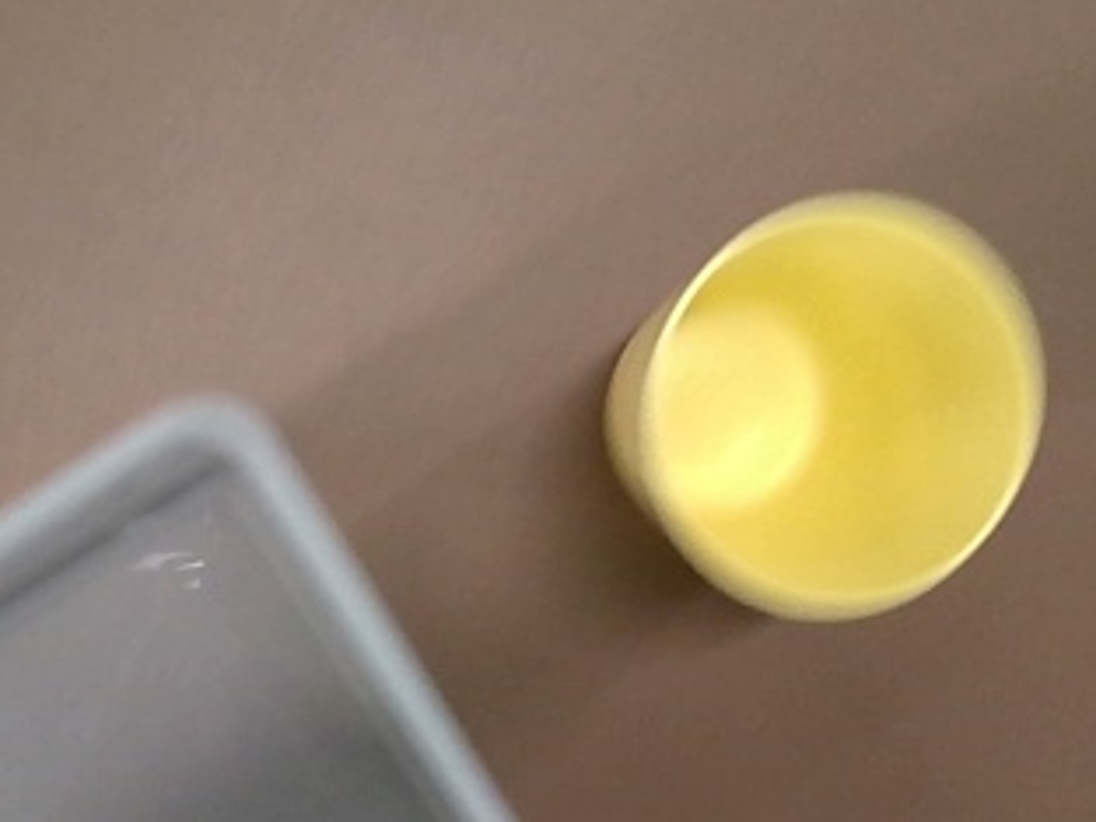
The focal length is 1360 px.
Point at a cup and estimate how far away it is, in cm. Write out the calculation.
Location: (828, 411)
Endpoints: (708, 268), (974, 546)
Size in pixels = sqrt((974 - 708)**2 + (546 - 268)**2) = 385 px
Actual size ~ 8.7 cm
Distance from the camera = focal length * actual size / size in pixels = 1360 * 8.7 / 385 = 30.7 cm
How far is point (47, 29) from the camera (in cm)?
31.3
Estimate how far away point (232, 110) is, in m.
0.319
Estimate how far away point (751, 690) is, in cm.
34.8
